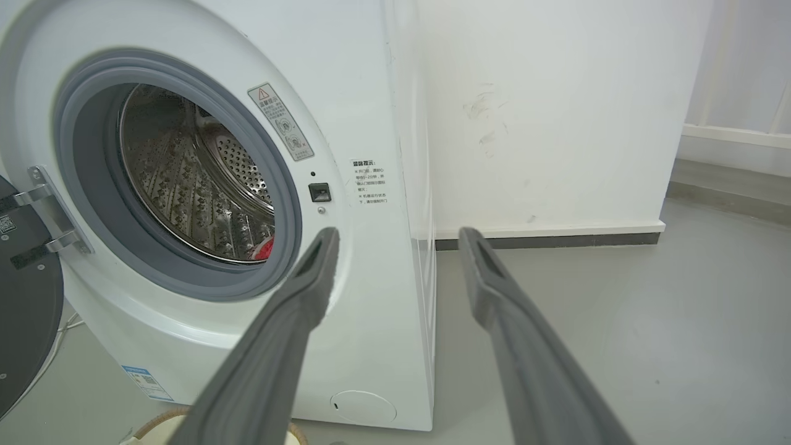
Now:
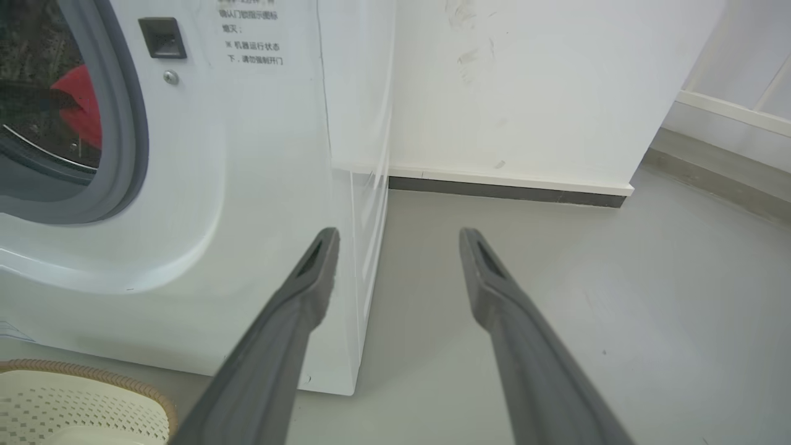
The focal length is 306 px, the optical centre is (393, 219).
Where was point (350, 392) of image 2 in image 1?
[429, 427]
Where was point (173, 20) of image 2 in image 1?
[326, 183]
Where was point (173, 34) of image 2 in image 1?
[325, 189]
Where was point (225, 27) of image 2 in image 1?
[359, 189]
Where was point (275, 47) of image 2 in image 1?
[383, 195]
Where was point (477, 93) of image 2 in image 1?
[501, 164]
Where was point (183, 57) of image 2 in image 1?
[329, 200]
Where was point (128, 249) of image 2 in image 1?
hidden
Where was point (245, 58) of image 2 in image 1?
[368, 201]
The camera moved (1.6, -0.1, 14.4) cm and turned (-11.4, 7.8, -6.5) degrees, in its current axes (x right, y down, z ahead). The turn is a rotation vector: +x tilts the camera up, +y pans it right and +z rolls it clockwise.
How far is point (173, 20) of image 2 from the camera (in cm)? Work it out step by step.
In image 1: (326, 183)
Lens distortion: too large to triangulate
Estimated depth ≈ 16.8 cm
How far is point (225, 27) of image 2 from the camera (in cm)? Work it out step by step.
In image 1: (359, 189)
Lens distortion: small
Corrected for the turn = (359, 189) rotated by (11.4, -7.8, 6.5) degrees = (321, 117)
Shift in x = 321 - 225 = 96 px
Pixels from centre = 321 - 393 = -72 px
Depth = (focal length * move right - pixels from centre * move ahead) / shift = (306 * 1.6 - (-72) * 14.4) / 96 = (489.6 - (-1036.8)) / 96 = 1526.4 / 96 = 15.9 cm
